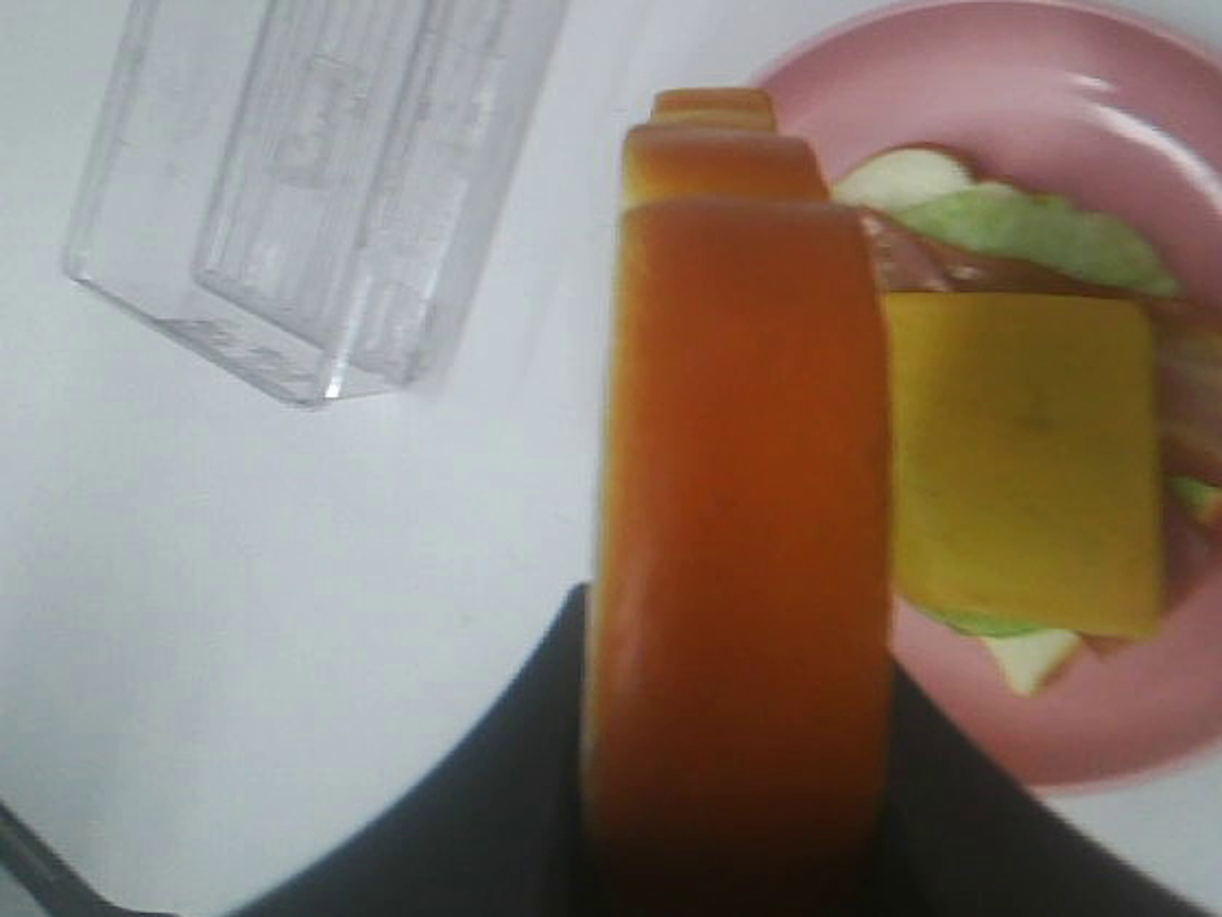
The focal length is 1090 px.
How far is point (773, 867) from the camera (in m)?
0.069
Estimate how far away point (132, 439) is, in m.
0.456
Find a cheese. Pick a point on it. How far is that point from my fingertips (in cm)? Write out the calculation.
Where the fingertips would meet: pixel (701, 665), depth ≈ 12.0 cm
Cheese: pixel (1026, 457), depth ≈ 25.6 cm
Ahead = object depth − fingertip depth = 25.6 − 12.0 = 13.6 cm
Right of the fingertips ≈ 7.7 cm
Down from the fingertips ≈ -1.4 cm
Straight-line distance = √(ahead² + right² + down²) = √(13.6² + 7.7² + (-1.4)²) = 15.7 cm
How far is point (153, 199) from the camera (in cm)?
45.5
